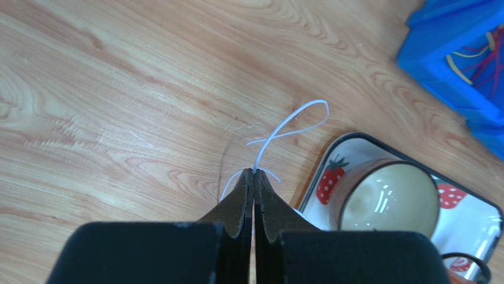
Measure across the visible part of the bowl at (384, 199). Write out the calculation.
True span ≈ 12.3 cm
Edges: (332, 191), (439, 200)
Span in pixels = √((439 - 332)² + (200 - 191)²) = 107 px
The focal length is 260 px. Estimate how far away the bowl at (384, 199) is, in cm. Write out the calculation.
Depth = focal length × true span / span in pixels = 260 × 12.3 / 107 = 29.9 cm
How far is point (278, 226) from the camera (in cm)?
7.2
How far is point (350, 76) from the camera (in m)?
0.307
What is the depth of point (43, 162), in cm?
23.8
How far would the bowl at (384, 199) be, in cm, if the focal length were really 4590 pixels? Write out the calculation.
Depth = focal length × true span / span in pixels = 4590 × 12.3 / 107 = 527.6 cm
